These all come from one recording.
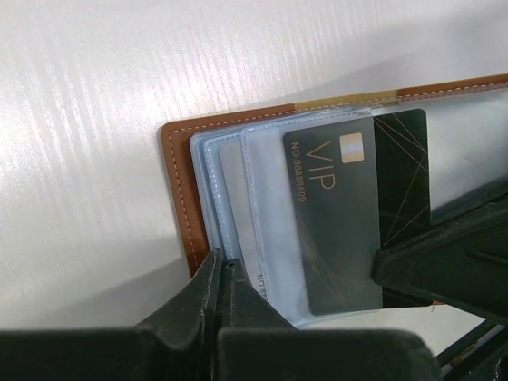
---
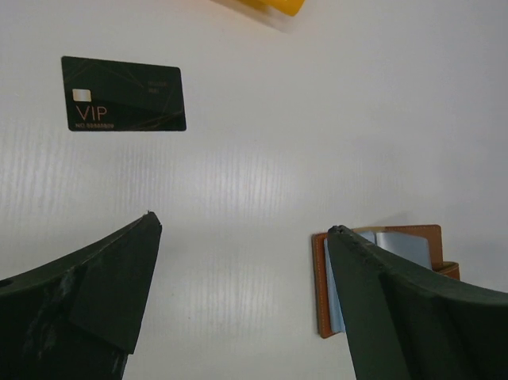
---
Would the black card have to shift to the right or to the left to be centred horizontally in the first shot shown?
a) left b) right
a
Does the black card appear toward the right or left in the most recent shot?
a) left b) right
a
